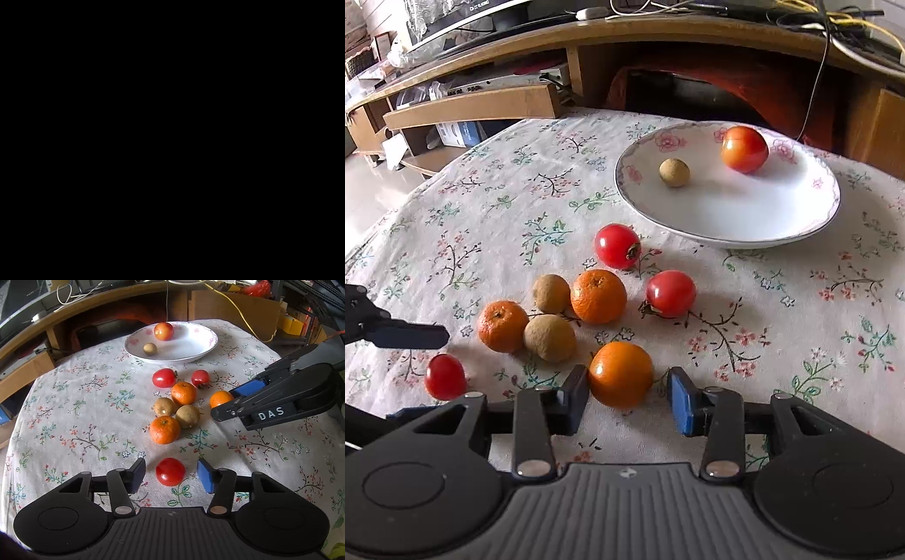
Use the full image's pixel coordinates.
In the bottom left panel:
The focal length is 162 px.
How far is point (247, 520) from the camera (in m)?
0.051
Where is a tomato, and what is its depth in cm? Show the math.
Pixel: (170, 471)
Edges: (157, 464), (183, 480)
Apparent size = sqrt((183 - 157)**2 + (480 - 464)**2) = 31 px
Real size ~ 2.7 cm
Distance = focal length * real size / apparent size = 162 * 2.7 / 31 = 14.1 cm
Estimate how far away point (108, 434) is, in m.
0.189
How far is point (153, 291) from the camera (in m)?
0.321
